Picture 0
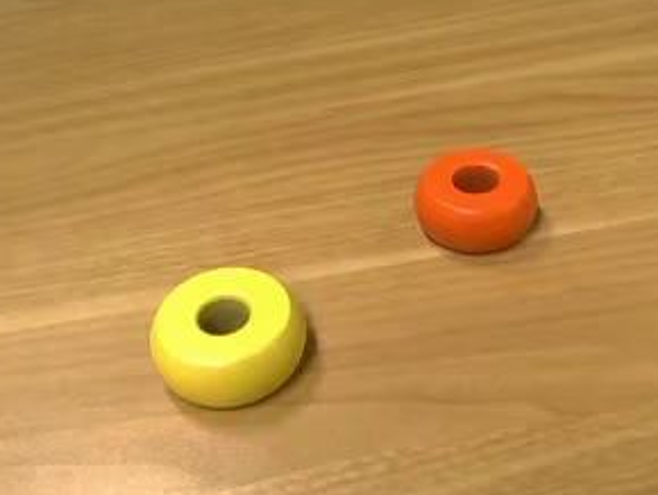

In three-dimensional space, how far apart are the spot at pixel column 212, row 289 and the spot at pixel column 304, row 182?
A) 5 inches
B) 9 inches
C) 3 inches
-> C
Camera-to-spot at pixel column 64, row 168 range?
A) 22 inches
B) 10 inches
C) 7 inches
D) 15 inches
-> D
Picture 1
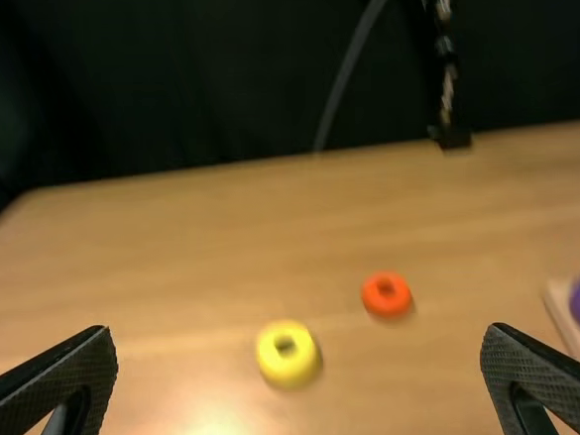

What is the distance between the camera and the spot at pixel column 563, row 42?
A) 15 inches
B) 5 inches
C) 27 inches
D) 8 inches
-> C
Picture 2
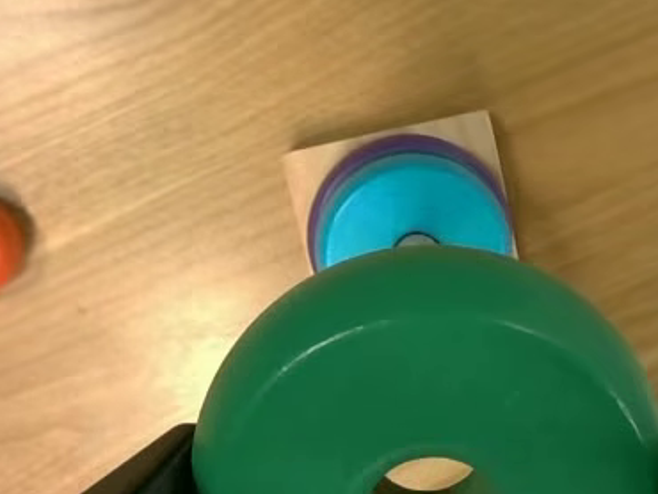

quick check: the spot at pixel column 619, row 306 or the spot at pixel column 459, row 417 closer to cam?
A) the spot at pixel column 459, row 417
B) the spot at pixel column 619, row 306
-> A
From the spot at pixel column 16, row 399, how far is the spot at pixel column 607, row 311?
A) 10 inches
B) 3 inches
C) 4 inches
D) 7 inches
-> A
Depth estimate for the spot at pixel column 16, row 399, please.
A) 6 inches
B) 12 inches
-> B
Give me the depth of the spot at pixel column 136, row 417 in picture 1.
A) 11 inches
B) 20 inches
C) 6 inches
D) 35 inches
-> A
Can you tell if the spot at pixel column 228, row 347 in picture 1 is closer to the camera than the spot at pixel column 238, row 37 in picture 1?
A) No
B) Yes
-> B
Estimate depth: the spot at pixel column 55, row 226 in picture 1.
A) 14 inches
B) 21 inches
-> B
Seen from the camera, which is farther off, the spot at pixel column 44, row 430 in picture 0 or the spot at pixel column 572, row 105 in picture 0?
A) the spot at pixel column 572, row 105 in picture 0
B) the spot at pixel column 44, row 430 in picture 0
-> A
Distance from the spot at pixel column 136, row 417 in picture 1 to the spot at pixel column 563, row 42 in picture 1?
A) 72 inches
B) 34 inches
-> B
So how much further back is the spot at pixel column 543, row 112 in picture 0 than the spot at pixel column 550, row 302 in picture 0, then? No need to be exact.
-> 3 inches
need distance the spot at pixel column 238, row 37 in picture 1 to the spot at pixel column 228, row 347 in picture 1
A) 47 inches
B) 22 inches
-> B
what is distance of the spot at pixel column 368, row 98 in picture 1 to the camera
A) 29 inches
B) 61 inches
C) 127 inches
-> A
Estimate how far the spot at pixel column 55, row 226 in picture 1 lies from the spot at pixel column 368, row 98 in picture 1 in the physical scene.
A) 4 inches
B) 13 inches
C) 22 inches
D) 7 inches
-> C
